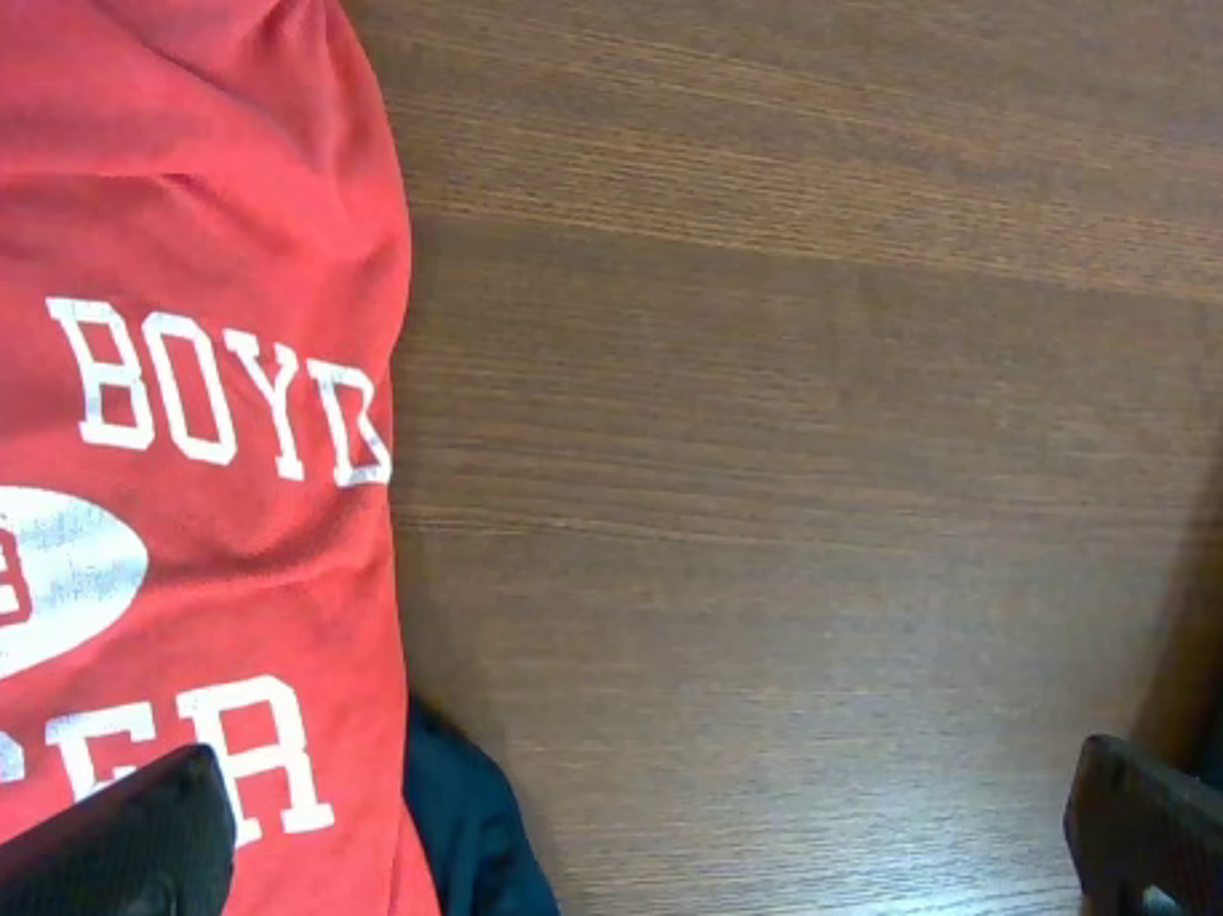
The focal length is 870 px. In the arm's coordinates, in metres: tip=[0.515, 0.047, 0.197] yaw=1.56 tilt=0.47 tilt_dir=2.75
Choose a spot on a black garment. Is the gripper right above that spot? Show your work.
Black garment: pixel (490, 882)
Going straight down, the gripper lands at: (540, 567)
Gap right in the picture ≈ -0.017 m
Gap up in the picture ≈ -0.104 m
Picture right, in the arm's axes = (cos(yaw), sin(yaw)) = (cos(1.56), sin(1.56)) = (0.011, 1.000)
Picture up, in the arm's axes = (-sin(yaw), cos(yaw)) = (-1.000, 0.011)
Move = gap right * picture right + gap up * picture up = -0.017 * (0.011, 1.000) + (-0.104) * (-1.000, 0.011) = (0.104, -0.018) m
Goal = tip + move = (0.515, 0.047) + (0.104, -0.018) = (0.619, 0.029) m
Distance to move = sqrt(0.104^2 + (-0.018)^2) = 0.106 m
Lined up (within 0.02 m)? 0.106 >= 0.02, so no
